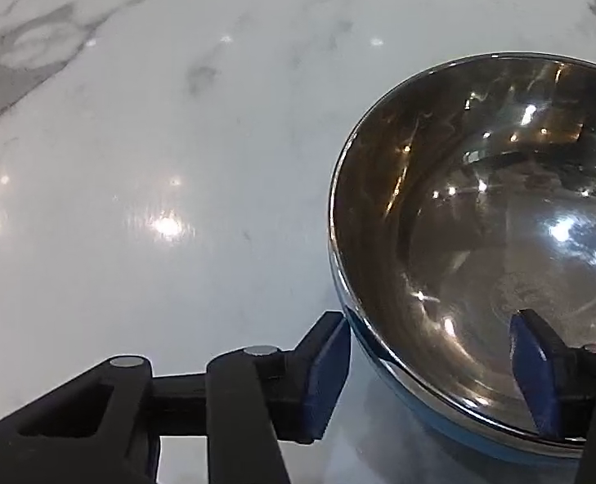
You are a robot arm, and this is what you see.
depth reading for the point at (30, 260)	23.4 cm
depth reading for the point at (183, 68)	29.1 cm
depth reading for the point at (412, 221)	17.6 cm
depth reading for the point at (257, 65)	28.9 cm
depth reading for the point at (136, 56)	30.0 cm
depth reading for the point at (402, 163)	17.3 cm
